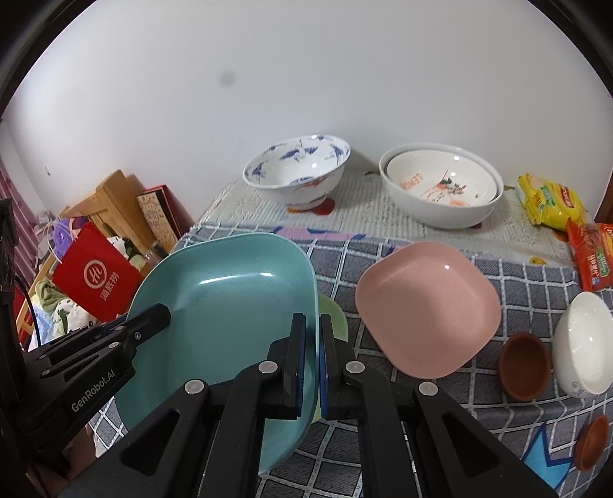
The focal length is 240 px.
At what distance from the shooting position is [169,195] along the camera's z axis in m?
0.652

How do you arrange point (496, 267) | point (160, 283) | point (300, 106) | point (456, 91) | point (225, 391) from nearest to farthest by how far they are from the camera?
point (225, 391) < point (160, 283) < point (496, 267) < point (456, 91) < point (300, 106)

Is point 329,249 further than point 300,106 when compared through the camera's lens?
No

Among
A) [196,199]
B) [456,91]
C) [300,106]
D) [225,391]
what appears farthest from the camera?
[196,199]

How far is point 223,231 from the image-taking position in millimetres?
400

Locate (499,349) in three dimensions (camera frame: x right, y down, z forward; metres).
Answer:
(0.202, 0.095, 0.181)

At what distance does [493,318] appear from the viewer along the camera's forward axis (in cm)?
18.2

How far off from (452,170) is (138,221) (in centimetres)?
94.2

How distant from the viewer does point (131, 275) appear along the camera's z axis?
61.7 cm

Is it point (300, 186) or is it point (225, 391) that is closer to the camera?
point (225, 391)

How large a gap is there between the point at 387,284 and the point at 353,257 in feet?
0.181

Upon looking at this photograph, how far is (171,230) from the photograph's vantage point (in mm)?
688

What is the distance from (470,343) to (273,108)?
0.488m

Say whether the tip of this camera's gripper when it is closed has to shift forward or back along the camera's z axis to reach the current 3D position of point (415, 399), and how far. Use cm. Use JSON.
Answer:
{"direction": "back", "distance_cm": 6.9}

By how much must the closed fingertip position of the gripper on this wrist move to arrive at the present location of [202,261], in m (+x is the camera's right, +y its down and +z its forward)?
(-0.083, -0.037, 0.036)

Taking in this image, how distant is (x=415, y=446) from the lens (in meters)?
0.049

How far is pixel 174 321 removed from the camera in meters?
0.155

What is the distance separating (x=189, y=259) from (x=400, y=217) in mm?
295

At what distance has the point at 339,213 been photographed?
371mm

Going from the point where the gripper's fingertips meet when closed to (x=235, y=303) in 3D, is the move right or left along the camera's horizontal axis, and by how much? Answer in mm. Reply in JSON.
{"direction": "left", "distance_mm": 53}

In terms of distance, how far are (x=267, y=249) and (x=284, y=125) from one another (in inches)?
14.68

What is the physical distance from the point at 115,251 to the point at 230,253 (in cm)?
69.0

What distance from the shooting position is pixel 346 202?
38.8 cm

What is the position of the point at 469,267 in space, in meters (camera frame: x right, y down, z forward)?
(0.179, 0.008, 0.225)

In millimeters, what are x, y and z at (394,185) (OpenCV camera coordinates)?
(106, -97, 277)

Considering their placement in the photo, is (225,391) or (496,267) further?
(496,267)

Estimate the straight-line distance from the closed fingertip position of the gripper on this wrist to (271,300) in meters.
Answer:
0.035
